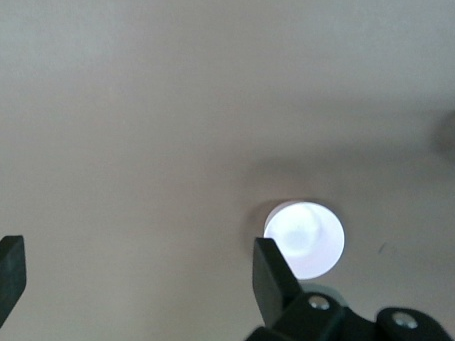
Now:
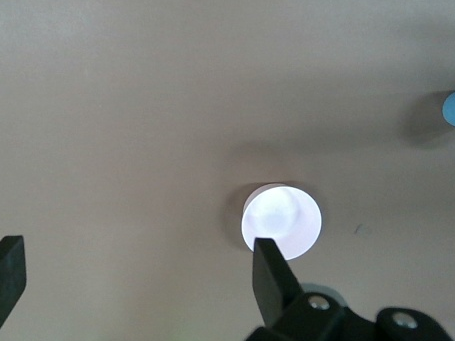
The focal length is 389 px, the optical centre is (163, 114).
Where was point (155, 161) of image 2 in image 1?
[177, 176]
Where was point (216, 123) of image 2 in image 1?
[237, 139]
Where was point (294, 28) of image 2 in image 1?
[314, 46]
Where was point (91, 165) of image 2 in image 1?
[114, 179]
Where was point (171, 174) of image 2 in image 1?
[193, 189]
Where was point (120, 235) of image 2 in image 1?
[142, 250]
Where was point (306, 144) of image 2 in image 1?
[328, 161]
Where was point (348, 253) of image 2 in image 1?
[373, 273]
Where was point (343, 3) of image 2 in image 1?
[363, 21]
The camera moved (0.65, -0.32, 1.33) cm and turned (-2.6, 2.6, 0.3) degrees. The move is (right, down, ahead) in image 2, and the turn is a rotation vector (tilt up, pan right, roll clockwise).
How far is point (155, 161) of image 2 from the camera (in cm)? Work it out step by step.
In image 1: (177, 176)
Lens distortion: small
With the camera's turn undone = (177, 176) rotated by (2.6, -2.6, -0.3) degrees = (160, 158)
Shift in x = 160 − 155 = 5 px, too small to triangulate
Depth ≈ 59.4 cm
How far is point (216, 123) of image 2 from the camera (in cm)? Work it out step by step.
In image 1: (237, 139)
Lens distortion: small
With the camera's turn undone = (237, 139) rotated by (2.6, -2.6, -0.3) degrees = (219, 121)
Shift in x = 219 − 216 = 3 px, too small to triangulate
Depth ≈ 58.3 cm
